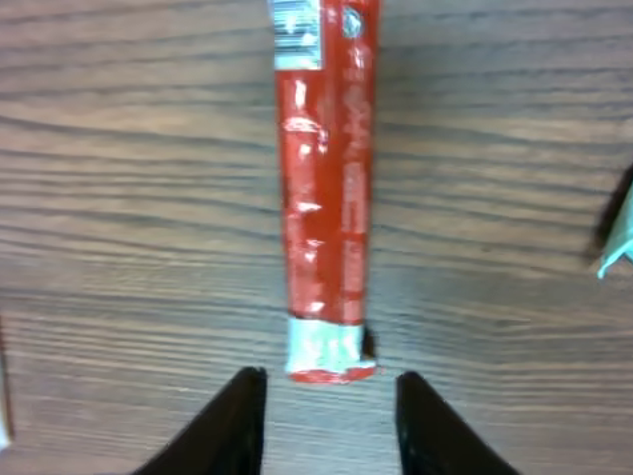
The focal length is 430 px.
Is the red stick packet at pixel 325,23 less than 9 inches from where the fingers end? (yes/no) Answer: yes
